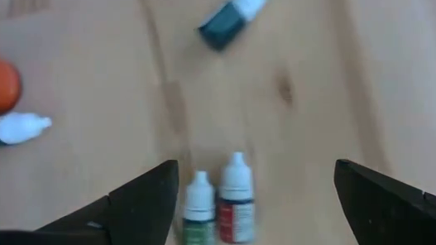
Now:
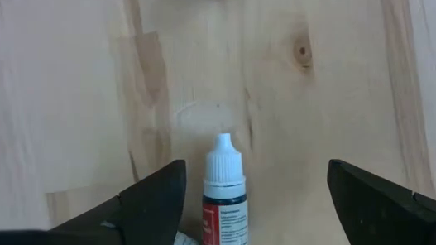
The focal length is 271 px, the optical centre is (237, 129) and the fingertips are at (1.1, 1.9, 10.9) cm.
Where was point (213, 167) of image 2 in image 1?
[229, 177]
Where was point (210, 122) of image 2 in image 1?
[222, 143]
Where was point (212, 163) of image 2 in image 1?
[228, 174]
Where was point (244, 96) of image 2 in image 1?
[244, 122]
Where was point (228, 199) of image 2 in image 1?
[241, 200]
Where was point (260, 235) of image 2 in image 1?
[265, 229]
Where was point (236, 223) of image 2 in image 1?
[246, 218]
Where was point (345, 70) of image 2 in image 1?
[319, 101]
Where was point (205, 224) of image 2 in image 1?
[223, 220]
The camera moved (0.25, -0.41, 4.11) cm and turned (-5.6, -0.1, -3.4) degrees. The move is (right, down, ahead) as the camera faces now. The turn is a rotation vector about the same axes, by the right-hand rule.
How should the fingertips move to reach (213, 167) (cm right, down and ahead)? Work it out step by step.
In image 1: (229, 177)
Lens distortion: small
With the camera's turn undone = (229, 177) rotated by (5.6, 0.1, 3.4) degrees = (228, 150)
Shift in y = 150 - 167 = -17 px
Pixels from centre = 150 - 129 = 21 px
Depth = (focal length · move down - pixels from centre · move ahead) / shift = (271 · (-0.41) - 21 · 4.11) / (-17) = (-111.11 - 86.31) / (-17) = -197.42 / (-17) = 11.6 cm
Right of the camera = (x - centre x) · depth / focal length = (213 - 237) · 11.6 / 271 = -1.0 cm
Down from the camera = (y - centre y) · depth / focal length = (167 - 129) · 11.6 / 271 = 1.6 cm
From the fingertips = (right, down, depth) - fingertips = (-1.0, 1.6, 11.6) - (1.1, 1.9, 10.9) = (-2.1, -0.3, 0.7) cm
Between the fingers? maybe
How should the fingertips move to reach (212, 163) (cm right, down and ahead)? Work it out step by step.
In image 1: (228, 174)
Lens distortion: small
With the camera's turn undone = (228, 174) rotated by (5.6, 0.1, 3.4) degrees = (227, 147)
Shift in y = 147 - 163 = -16 px
Pixels from centre = 147 - 129 = 18 px
Depth = (focal length · move down - pixels from centre · move ahead) / shift = (271 · (-0.41) - 18 · 4.11) / (-16) = (-111.11 - 73.98) / (-16) = -185.09 / (-16) = 11.6 cm
Right of the camera = (x - centre x) · depth / focal length = (212 - 237) · 11.6 / 271 = -1.1 cm
Down from the camera = (y - centre y) · depth / focal length = (163 - 129) · 11.6 / 271 = 1.5 cm
From the fingertips = (right, down, depth) - fingertips = (-1.1, 1.5, 11.6) - (1.1, 1.9, 10.9) = (-2.2, -0.4, 0.7) cm
Between the fingers? maybe
